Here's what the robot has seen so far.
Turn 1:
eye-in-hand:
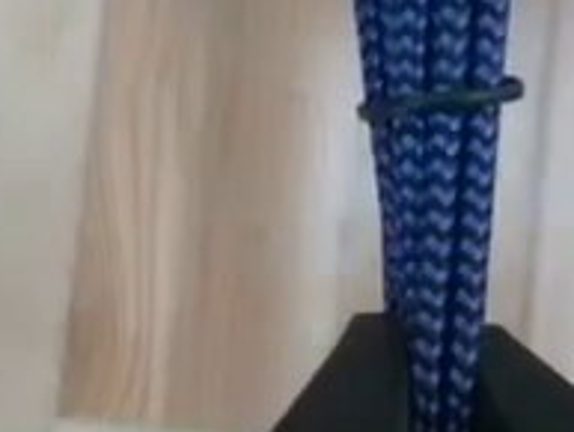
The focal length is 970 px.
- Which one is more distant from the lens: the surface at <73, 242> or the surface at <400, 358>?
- The surface at <73, 242>
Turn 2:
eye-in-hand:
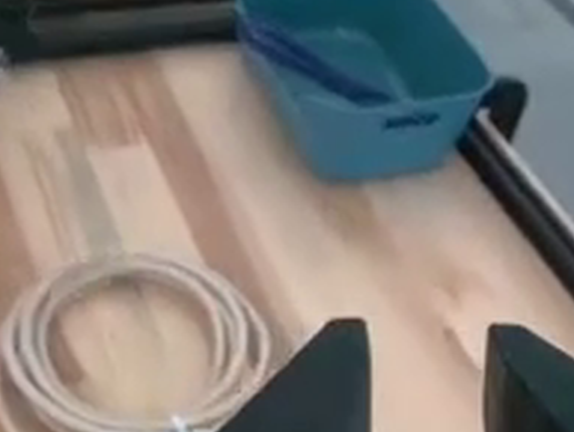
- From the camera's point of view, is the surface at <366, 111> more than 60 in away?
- No
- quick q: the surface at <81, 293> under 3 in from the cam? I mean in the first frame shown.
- No
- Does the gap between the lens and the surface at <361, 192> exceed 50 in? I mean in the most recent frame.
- No
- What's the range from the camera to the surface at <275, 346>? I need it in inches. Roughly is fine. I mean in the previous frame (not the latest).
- 7 in
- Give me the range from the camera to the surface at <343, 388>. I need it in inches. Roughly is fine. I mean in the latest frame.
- 3 in
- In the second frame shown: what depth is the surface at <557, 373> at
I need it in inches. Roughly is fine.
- 4 in
